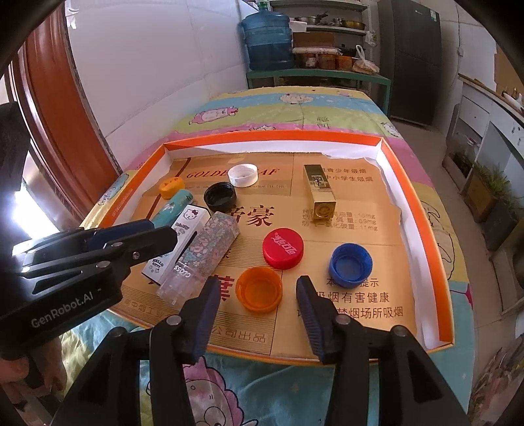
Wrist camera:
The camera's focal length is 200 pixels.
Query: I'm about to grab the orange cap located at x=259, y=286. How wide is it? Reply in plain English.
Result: 3.0cm, roughly.
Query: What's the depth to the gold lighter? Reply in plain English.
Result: 14.7cm, roughly.
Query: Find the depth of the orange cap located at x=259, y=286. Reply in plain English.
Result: That's 13.0cm.
